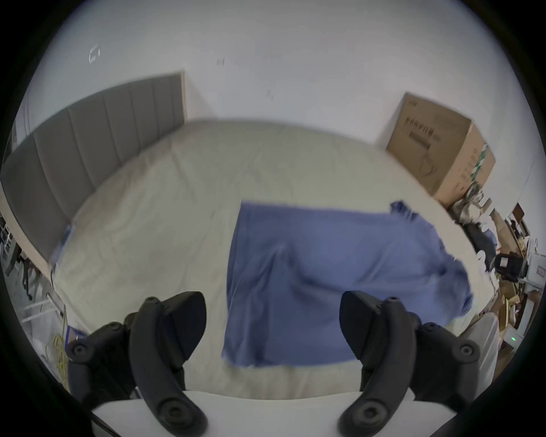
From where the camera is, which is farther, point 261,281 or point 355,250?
point 355,250

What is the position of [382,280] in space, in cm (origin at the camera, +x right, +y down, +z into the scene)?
(21.2, 11.9, 25.3)

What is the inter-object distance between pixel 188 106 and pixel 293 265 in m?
1.21

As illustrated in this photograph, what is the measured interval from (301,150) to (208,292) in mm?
600

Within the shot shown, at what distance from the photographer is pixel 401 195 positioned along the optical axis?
501mm

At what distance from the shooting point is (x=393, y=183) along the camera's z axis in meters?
0.56

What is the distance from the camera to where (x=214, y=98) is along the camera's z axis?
822 mm

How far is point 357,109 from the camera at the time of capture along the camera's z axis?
0.82 metres

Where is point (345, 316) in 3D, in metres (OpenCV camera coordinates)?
(0.047, 0.064, 0.086)

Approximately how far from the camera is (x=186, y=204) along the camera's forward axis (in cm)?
34.2

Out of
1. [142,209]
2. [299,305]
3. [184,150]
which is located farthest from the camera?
[184,150]

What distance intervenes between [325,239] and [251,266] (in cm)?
15.5

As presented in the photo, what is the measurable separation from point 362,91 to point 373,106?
13.4 cm

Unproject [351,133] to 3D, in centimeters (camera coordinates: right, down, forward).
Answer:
(55.4, -60.8, 94.8)

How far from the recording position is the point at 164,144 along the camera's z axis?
2.013 feet

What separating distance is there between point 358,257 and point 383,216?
177 millimetres

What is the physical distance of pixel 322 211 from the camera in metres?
0.37

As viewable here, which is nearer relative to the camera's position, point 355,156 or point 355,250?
point 355,250

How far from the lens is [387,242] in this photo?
315 mm

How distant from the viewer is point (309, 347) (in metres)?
0.17

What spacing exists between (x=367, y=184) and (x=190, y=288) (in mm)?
589

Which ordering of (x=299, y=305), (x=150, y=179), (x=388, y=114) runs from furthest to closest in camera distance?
1. (x=388, y=114)
2. (x=150, y=179)
3. (x=299, y=305)
